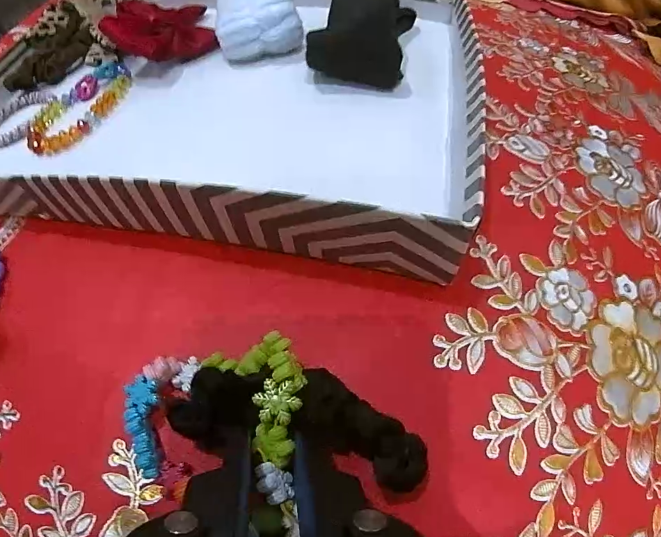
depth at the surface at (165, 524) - 6.7 centimeters
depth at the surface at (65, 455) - 12.2 centimeters
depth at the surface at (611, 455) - 12.1 centimeters
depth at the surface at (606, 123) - 21.9 centimeters
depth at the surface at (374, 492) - 11.8 centimeters
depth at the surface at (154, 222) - 16.1 centimeters
